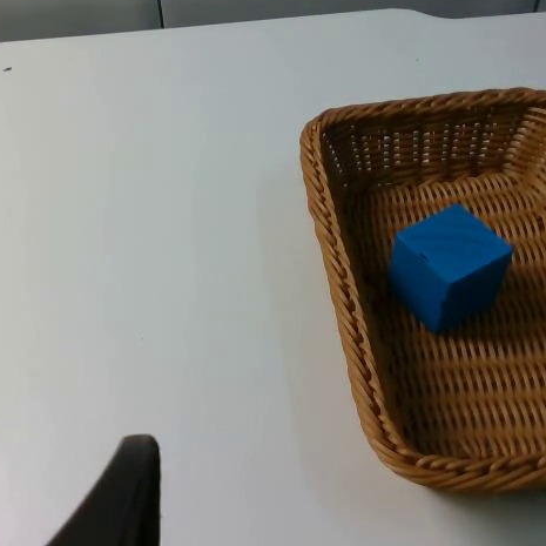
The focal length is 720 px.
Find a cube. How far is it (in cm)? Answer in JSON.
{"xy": [449, 265], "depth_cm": 43.3}
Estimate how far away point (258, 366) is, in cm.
47.4
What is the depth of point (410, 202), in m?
0.550
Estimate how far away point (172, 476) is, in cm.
43.0
